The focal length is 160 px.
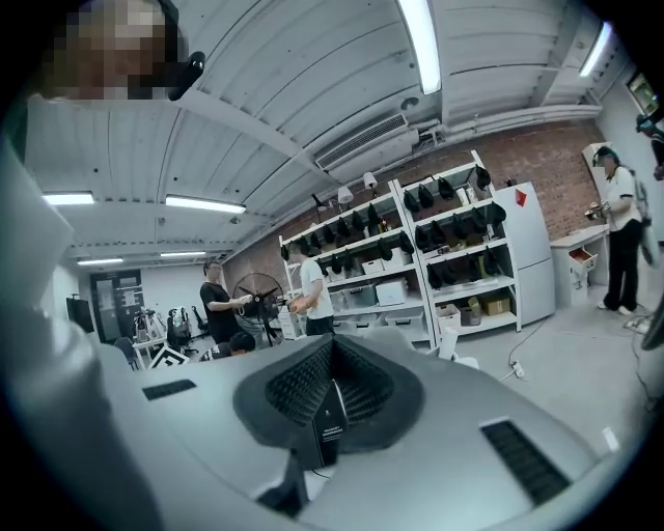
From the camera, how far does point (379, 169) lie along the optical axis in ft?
7.528

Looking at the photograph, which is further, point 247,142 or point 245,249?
point 245,249

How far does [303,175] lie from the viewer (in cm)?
261.5

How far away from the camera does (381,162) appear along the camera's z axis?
7.052ft

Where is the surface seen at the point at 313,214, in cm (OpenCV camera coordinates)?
(-42.1, -99.0, 319.7)

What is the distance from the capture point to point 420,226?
1573 millimetres

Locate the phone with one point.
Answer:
[328,423]

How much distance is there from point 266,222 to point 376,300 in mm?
3349

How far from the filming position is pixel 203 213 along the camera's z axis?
8.702 feet

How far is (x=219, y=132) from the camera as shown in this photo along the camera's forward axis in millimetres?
1241

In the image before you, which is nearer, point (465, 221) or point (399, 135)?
point (465, 221)

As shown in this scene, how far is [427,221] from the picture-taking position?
1523 mm

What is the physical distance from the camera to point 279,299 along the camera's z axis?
11.645 ft

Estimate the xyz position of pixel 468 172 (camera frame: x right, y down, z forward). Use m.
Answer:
(1.573, -1.039, 1.353)

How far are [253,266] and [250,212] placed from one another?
71.98 inches

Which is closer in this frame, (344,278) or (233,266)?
(344,278)

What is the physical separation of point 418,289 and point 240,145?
3089 millimetres

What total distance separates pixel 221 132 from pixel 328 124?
51.40 inches
